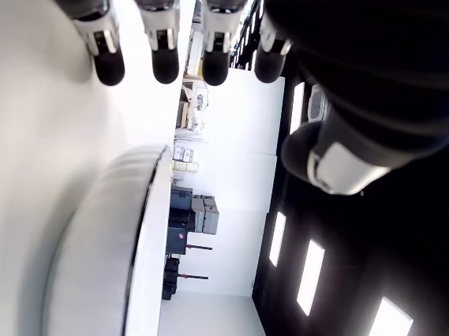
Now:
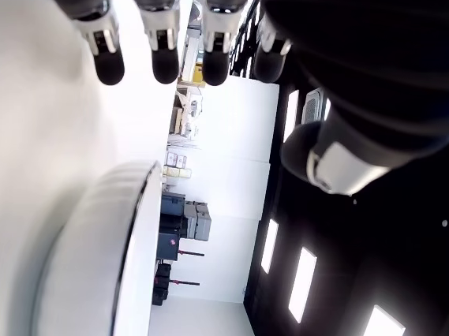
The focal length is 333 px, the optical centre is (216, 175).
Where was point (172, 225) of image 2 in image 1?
[180, 219]
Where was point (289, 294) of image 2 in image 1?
[298, 287]
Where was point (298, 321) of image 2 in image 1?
[307, 314]
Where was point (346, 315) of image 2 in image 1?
[354, 307]
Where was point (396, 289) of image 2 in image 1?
[404, 281]
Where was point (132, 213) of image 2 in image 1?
[145, 192]
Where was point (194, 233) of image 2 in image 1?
[202, 226]
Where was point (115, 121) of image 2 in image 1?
[124, 111]
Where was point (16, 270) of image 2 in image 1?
[27, 254]
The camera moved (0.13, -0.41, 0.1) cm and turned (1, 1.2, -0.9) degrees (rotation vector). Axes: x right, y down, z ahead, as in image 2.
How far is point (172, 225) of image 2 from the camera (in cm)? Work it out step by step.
In image 1: (180, 219)
Lens distortion: small
Corrected for the turn = (180, 219) rotated by (-1, -1.2, 0.9) degrees = (172, 224)
Disparity in y = 224 - 225 = -1 px, too small to triangulate
Depth ≈ 355.1 cm
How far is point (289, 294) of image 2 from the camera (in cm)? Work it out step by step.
In image 1: (298, 287)
Lens distortion: too large to triangulate
Depth ≈ 322.8 cm
